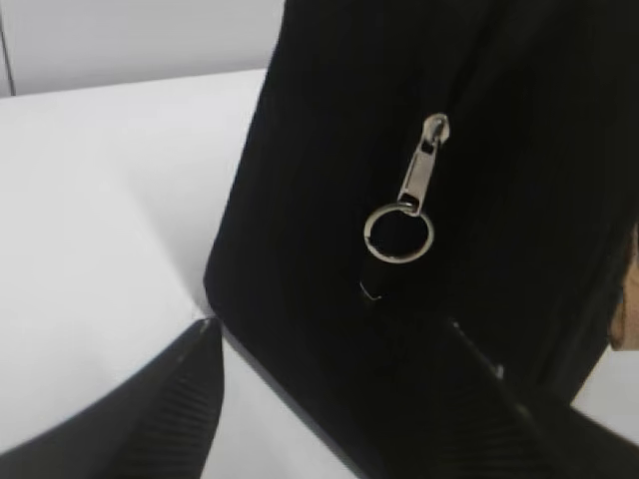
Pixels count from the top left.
The distance from the camera to point column 183, row 427 comes out to 9.1 cm.
The vector from point column 40, row 123 to point column 610, row 458 has a length of 31.8 cm.
The actual distance between point column 185, row 214 and point column 193, row 278 is close to 4.6 cm.
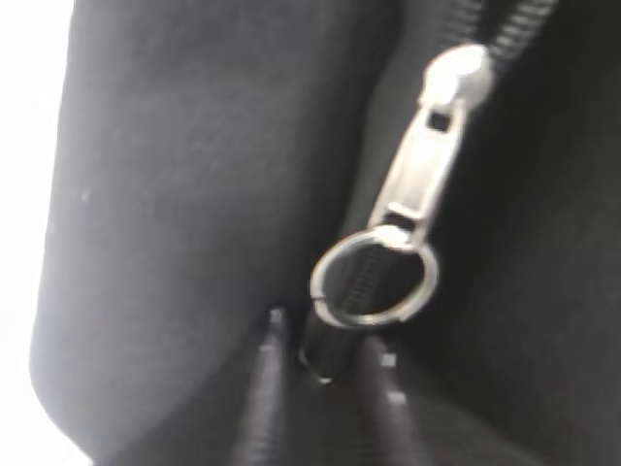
The distance from the camera to point column 159, row 262 comes out to 11.6 cm.
The vector from point column 179, row 202 to point column 217, row 132 has a length of 1.9 cm.
The actual distance between point column 349, row 380 and point column 280, row 309 is close to 2.3 cm.
